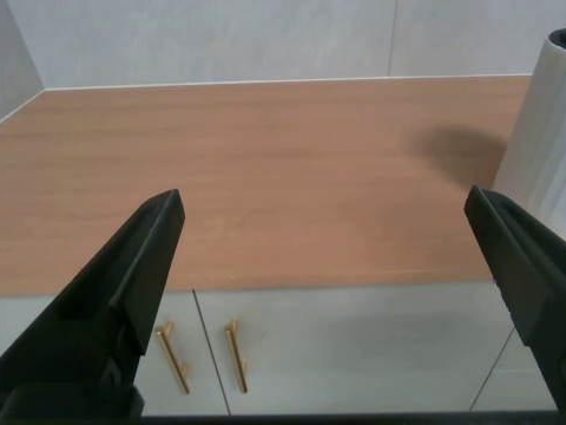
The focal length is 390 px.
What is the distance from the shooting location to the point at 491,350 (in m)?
0.509

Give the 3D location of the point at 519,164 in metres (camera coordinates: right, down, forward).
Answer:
(0.269, -0.054, 0.418)

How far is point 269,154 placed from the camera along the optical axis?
0.598 m

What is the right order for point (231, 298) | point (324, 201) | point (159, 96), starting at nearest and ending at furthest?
point (231, 298) < point (324, 201) < point (159, 96)

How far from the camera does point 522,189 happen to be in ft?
1.361

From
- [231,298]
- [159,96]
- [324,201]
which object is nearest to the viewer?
[231,298]

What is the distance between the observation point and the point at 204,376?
1.779 ft

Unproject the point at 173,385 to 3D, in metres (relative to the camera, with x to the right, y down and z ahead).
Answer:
(-0.160, 0.254, 0.558)

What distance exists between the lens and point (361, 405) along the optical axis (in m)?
0.610

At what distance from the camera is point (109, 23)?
0.798 meters

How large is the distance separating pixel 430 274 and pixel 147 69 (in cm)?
75.4

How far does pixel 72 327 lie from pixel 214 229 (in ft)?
1.242

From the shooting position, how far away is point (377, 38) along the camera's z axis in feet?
2.658

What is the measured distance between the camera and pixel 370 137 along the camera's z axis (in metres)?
0.632

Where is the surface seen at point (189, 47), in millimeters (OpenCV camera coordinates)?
(-201, -354, 826)

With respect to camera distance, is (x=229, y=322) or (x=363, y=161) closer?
(x=229, y=322)

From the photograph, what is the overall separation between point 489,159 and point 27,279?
24.53 inches

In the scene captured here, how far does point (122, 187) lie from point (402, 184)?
38.9 cm

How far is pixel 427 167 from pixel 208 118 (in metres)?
0.401

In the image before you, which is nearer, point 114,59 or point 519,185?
point 519,185

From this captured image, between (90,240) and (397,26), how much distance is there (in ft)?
2.368

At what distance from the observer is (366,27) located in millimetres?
797

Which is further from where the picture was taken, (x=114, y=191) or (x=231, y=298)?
(x=114, y=191)
